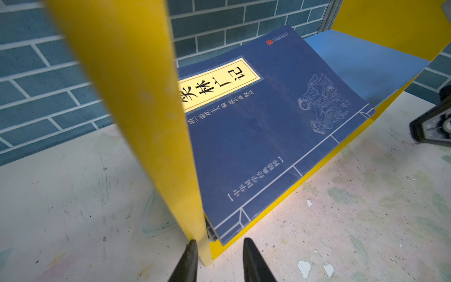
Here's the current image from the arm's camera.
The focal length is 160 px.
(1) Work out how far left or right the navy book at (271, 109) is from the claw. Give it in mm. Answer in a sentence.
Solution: For the fingers to line up with the navy book at (271, 109), the hand should shift 48 mm right.
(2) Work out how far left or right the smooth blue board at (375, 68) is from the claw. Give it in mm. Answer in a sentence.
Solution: For the fingers to line up with the smooth blue board at (375, 68), the hand should shift 277 mm right.
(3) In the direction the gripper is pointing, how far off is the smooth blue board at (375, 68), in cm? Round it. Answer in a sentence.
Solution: Along where the gripper points, the separation between its tips and the smooth blue board at (375, 68) is 25 cm.
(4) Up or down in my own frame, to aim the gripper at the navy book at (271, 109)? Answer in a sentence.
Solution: To aim directly at the navy book at (271, 109), the end effector must shift, in its own frame, up.
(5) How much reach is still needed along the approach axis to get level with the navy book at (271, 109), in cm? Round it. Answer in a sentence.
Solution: To be level with the navy book at (271, 109), the gripper must still advance 8 cm.
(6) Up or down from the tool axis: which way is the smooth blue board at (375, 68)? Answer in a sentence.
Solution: In the gripper's frame, the vertical direction toward the smooth blue board at (375, 68) is up.
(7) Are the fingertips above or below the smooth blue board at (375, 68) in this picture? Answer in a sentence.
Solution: In the picture, the fingertips are below the smooth blue board at (375, 68).
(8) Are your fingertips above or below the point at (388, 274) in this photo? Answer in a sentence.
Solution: In the photo, the fingertips are above the point at (388, 274).
